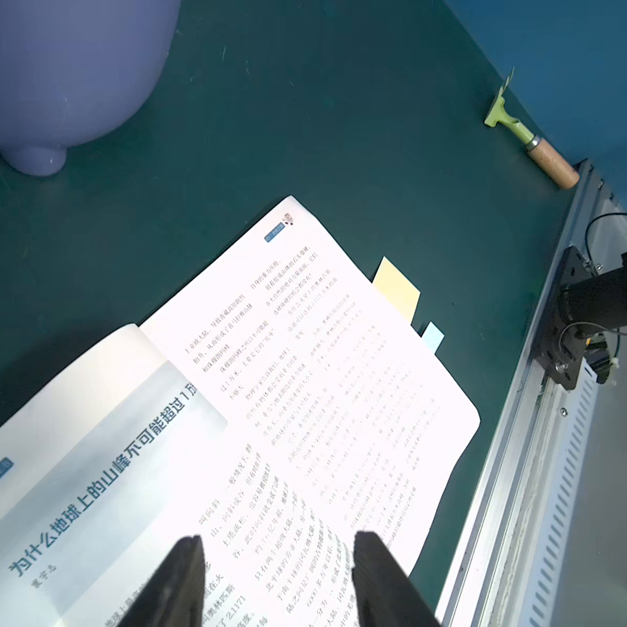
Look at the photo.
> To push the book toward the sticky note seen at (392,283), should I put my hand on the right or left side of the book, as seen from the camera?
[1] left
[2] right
1
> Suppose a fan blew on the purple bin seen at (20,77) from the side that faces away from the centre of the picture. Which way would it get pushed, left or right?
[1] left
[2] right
2
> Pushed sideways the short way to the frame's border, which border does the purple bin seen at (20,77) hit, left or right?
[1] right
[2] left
2
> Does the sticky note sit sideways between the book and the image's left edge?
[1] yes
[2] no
2
